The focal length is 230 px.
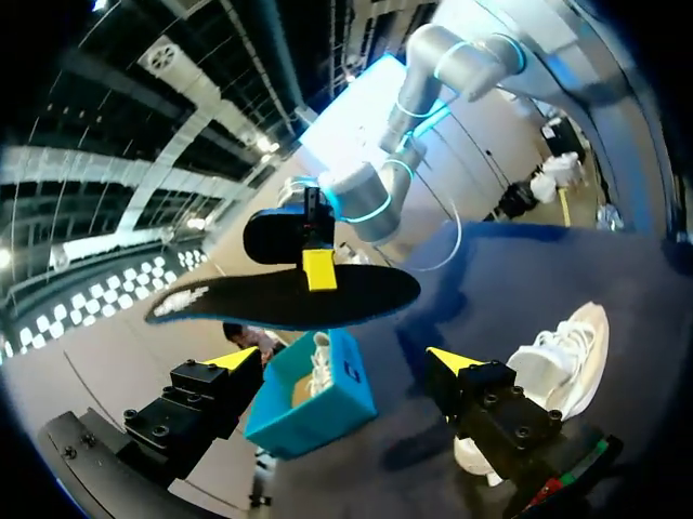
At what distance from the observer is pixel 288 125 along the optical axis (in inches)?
211.74

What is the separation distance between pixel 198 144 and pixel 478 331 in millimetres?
6045

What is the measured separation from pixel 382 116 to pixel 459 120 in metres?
1.13

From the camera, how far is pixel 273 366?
75.1cm

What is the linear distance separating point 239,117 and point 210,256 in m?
3.83

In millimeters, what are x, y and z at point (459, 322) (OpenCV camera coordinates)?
(270, 135, 476)

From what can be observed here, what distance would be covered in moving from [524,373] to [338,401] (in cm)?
33.8

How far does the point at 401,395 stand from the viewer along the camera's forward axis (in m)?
0.42

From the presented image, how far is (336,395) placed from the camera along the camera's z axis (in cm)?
39.0

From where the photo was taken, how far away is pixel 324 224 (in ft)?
0.84

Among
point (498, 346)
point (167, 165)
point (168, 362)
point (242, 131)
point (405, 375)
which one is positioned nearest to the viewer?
point (498, 346)

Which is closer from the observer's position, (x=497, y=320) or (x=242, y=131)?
(x=497, y=320)

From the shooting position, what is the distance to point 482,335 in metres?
0.39

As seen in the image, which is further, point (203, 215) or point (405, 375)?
point (203, 215)

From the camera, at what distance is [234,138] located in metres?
4.59

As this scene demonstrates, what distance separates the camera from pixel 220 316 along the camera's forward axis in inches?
5.66

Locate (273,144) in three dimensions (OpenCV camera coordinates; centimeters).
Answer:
(-198.5, -339.9, 558.5)

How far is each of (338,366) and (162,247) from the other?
7586mm

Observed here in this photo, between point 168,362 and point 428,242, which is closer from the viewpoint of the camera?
point 428,242

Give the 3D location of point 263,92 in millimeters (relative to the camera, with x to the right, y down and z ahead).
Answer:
(-1920, -4132, 4071)

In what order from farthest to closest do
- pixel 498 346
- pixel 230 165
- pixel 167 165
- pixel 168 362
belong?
pixel 230 165 > pixel 167 165 > pixel 168 362 > pixel 498 346

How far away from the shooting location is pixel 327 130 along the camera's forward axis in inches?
60.87

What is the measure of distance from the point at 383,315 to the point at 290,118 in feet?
21.86
